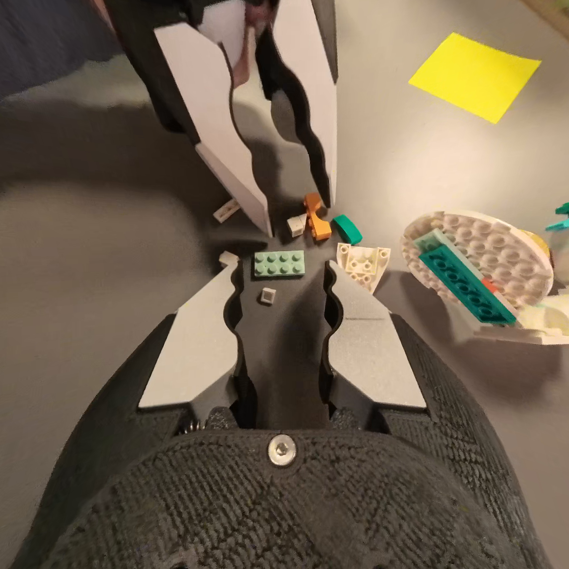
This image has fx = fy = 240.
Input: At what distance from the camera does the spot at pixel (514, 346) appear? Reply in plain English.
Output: The spot at pixel (514, 346) appears at a camera distance of 5.4 inches.
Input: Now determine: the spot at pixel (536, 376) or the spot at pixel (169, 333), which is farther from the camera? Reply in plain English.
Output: Comparing the spot at pixel (169, 333) and the spot at pixel (536, 376), the more distant object is the spot at pixel (536, 376).
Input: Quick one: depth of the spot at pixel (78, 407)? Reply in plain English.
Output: The spot at pixel (78, 407) has a depth from the camera of 5.3 inches.
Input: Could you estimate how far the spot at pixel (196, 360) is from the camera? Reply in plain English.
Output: Measured from the camera, the spot at pixel (196, 360) is 2.9 inches away.
